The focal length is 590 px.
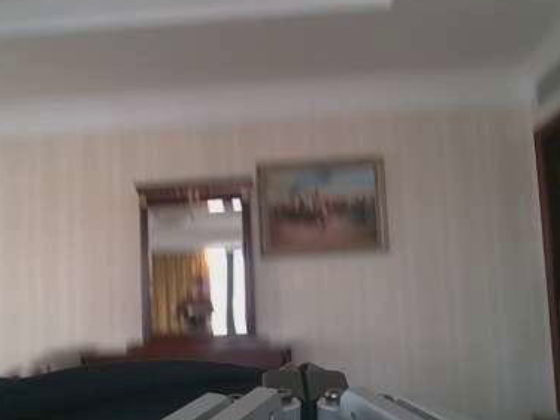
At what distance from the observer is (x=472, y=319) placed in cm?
353.0

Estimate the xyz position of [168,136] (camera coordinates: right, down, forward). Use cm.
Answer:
(-72.4, -46.8, 380.2)

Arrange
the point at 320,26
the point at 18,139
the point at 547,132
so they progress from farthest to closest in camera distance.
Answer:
the point at 18,139 → the point at 547,132 → the point at 320,26

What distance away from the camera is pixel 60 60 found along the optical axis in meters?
3.240

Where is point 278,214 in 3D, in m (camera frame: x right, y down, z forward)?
(-0.012, 0.033, 3.684)

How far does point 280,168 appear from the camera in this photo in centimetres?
372.8

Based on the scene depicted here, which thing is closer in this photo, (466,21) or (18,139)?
(466,21)

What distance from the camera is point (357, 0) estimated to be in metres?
2.818

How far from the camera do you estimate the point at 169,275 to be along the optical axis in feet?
11.890

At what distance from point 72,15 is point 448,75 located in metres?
2.232

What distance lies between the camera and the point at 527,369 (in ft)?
11.364

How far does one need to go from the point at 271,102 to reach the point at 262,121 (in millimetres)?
138

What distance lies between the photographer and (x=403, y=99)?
12.344 ft

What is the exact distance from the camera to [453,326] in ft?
11.578

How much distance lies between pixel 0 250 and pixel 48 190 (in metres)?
0.493

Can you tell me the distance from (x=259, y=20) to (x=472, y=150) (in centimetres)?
161.1

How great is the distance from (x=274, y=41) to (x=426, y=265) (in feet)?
5.269

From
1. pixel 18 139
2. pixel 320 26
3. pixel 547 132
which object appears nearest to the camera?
pixel 320 26

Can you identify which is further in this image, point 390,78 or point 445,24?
point 390,78

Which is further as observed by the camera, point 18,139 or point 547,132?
point 18,139

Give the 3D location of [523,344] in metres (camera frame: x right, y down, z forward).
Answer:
(1.465, 0.813, 3.489)

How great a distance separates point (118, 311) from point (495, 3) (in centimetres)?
273.1

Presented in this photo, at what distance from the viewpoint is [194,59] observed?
3340 millimetres
